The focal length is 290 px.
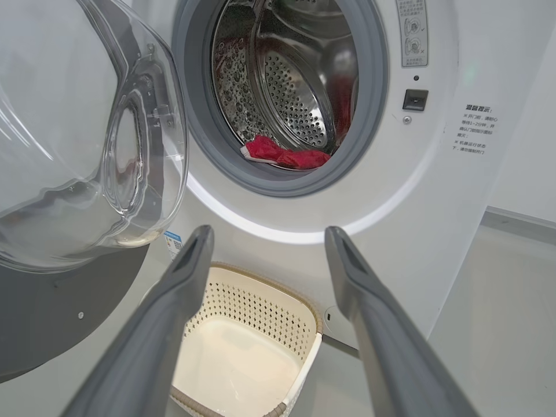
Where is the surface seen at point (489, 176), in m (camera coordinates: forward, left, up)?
(0.296, -0.210, 0.032)

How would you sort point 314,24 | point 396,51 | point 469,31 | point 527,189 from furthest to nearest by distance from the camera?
point 527,189 → point 314,24 → point 396,51 → point 469,31

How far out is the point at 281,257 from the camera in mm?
489

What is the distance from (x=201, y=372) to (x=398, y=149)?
488 millimetres

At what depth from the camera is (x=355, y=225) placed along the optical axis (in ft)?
1.326

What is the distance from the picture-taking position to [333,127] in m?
0.736

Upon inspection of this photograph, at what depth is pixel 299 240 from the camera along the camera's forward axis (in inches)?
17.99

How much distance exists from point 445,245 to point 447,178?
0.086 m

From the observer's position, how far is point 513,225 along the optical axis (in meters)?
0.878

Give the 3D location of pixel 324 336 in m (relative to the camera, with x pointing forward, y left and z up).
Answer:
(0.571, -0.094, -0.261)

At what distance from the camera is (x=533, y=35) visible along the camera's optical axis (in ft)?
0.779

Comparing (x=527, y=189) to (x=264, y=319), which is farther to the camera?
(x=527, y=189)

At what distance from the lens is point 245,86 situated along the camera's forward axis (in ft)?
2.468

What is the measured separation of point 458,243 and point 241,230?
321mm

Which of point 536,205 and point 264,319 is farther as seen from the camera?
point 536,205

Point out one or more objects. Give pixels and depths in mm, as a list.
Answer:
- basket [246, 347]: 541 mm

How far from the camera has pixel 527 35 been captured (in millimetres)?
239

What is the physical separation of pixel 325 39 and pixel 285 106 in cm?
18.3
